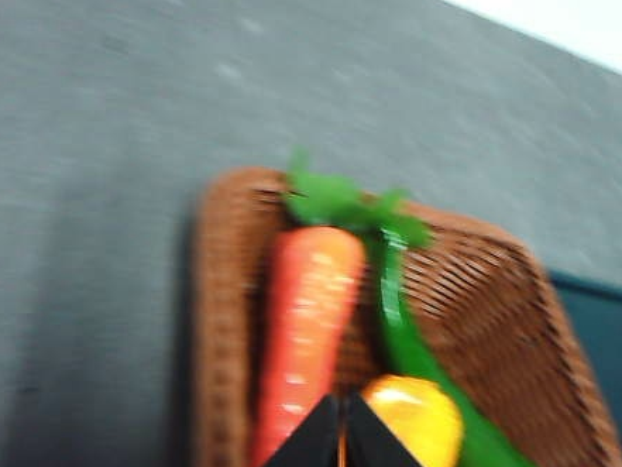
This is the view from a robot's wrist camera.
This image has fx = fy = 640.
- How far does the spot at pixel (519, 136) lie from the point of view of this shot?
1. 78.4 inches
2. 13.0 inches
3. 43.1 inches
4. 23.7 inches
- 4
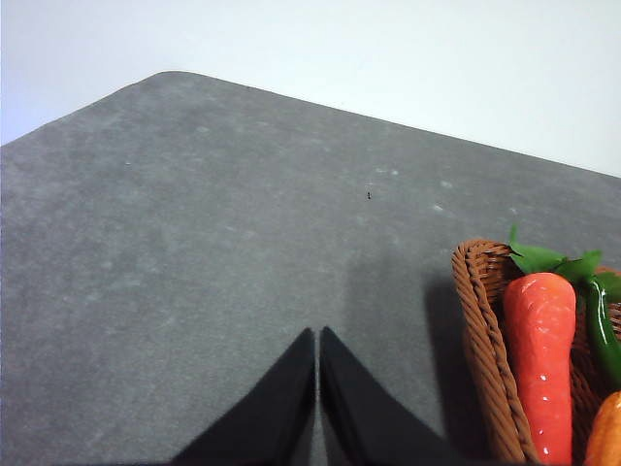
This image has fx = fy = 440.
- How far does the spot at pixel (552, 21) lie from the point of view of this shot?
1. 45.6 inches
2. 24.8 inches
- 2
